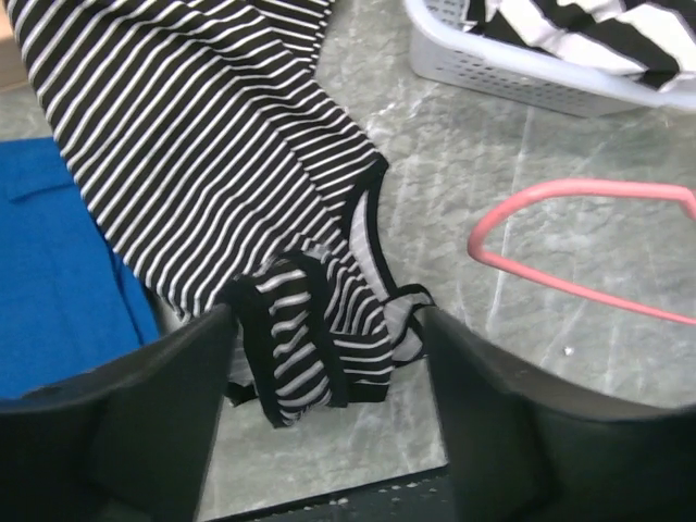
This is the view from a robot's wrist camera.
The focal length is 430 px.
left or right: which way does the white basket at pixel 443,40 go to reach the black-and-white striped garment at pixel 215,163? Format: JSON
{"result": "left"}

Does the blue cloth at pixel 76,312 fall outside a 10 cm radius around the gripper's fingertips? Format: JSON
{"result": true}

Which way, up or down in the image, would the white basket at pixel 443,40 have to slide to end up at the blue cloth at pixel 76,312? Format: JSON
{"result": "down"}

